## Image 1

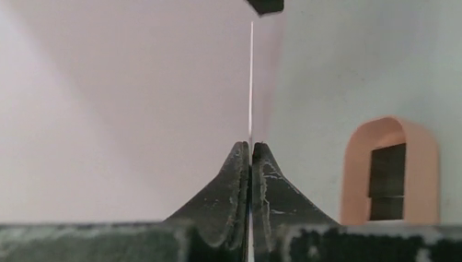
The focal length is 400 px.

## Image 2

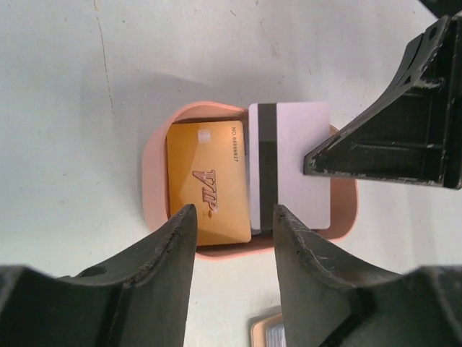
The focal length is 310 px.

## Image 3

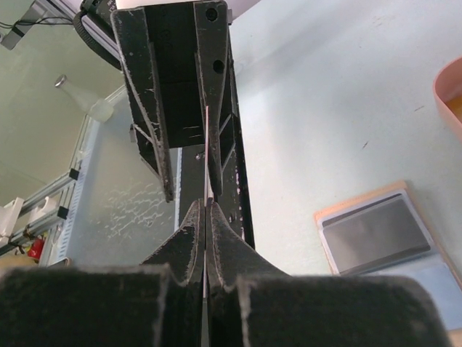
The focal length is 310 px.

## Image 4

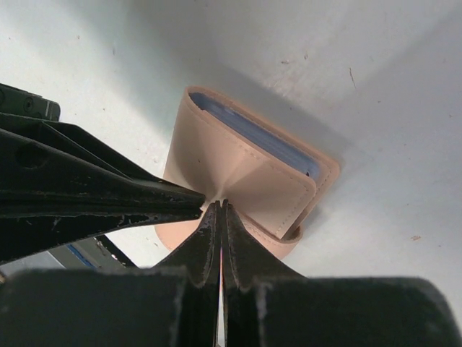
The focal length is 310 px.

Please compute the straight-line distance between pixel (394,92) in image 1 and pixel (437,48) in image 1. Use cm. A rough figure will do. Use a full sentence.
From pixel (394,92) in image 1 to pixel (437,48) in image 1 it is 7 cm.
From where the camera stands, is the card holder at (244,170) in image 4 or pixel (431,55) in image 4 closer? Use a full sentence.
Looking at the card holder at (244,170) in image 4 and pixel (431,55) in image 4, the camera sits closer to pixel (431,55) in image 4.
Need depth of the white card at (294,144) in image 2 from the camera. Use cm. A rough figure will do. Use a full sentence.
Relative to the camera, the white card at (294,144) in image 2 sits at a depth of 21 cm.
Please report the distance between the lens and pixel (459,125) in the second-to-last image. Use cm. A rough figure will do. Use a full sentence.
The depth of pixel (459,125) in the second-to-last image is 30 cm.
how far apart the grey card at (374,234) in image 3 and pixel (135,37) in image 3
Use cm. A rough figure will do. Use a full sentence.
The distance of the grey card at (374,234) in image 3 from pixel (135,37) in image 3 is about 28 cm.
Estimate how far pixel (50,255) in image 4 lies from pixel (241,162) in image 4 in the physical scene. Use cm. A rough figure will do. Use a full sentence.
Pixel (50,255) in image 4 lies at a distance from pixel (241,162) in image 4 of about 35 cm.
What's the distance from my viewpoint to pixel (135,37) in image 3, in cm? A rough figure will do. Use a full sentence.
Pixel (135,37) in image 3 has a depth from the camera of 19 cm.
